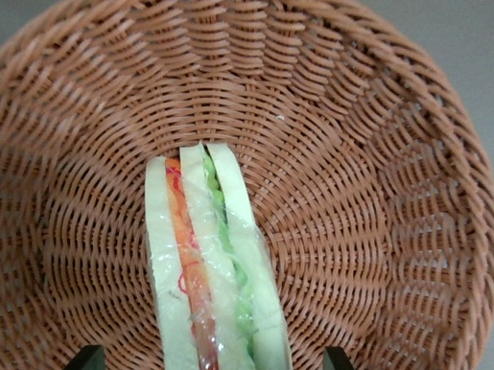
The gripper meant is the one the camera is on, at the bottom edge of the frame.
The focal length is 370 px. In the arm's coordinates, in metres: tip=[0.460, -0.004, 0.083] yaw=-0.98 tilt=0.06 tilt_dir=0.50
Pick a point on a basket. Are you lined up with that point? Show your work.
Basket: pixel (353, 140)
Spot straight below the gripper: (216, 353)
Error right in the picture: about 0.079 m
Error up in the picture: about 0.100 m
Picture right, in the arm's axes = (cos(yaw), sin(yaw)) = (cos(-0.98), sin(-0.98)) = (0.557, -0.830)
Picture up, in the arm's axes = (-sin(yaw), cos(yaw)) = (0.830, 0.557)
Move = error right * picture right + error up * picture up = 0.079 * (0.557, -0.830) + 0.100 * (0.830, 0.557) = (0.127, -0.010) m
New position = tip + move = (0.460, -0.004) + (0.127, -0.010) = (0.587, -0.014) m
Distance to move = sqrt(0.127^2 + (-0.010)^2) = 0.127 m
Lined up (within 0.02 m)? 0.127 >= 0.02, so no
